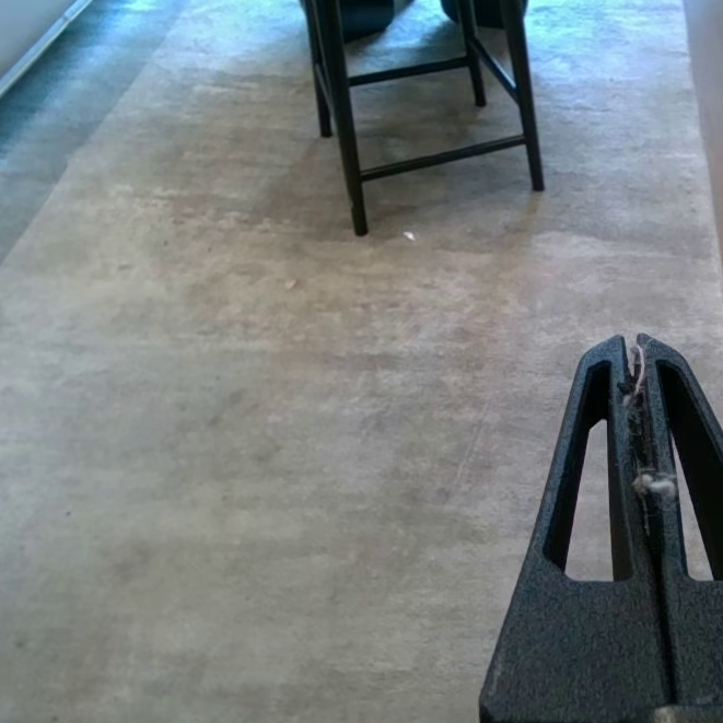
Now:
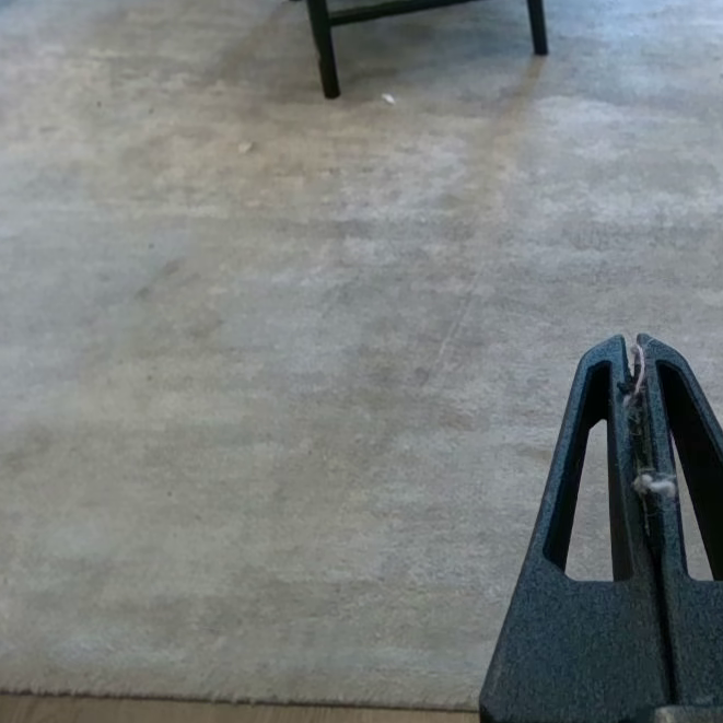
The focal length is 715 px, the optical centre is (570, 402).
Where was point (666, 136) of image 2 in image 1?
[644, 270]
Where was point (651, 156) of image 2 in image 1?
[631, 290]
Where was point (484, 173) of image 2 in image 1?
[490, 307]
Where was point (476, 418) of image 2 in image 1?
[487, 532]
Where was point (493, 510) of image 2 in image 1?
[502, 611]
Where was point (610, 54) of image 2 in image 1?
[598, 189]
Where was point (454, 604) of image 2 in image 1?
[473, 689]
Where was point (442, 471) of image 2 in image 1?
[461, 579]
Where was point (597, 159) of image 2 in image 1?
[586, 293]
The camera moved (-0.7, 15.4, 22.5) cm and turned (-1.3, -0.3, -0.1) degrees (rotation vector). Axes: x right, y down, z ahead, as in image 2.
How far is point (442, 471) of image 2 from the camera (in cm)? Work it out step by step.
Same point in image 1: (461, 579)
Lens distortion: small
Without the rotation = (461, 579) rotated by (1.3, 0.3, 0.1) degrees = (465, 562)
Shift in y = 562 − 471 = 91 px
Pixels from centre = 562 − 402 = 160 px
Depth = (focal length × move down − pixels from centre × move ahead) / shift = (715 × 15.4 − 160 × 22.5) / 91 = (11011 − 3600) / 91 = 7411 / 91 = 81.4 cm
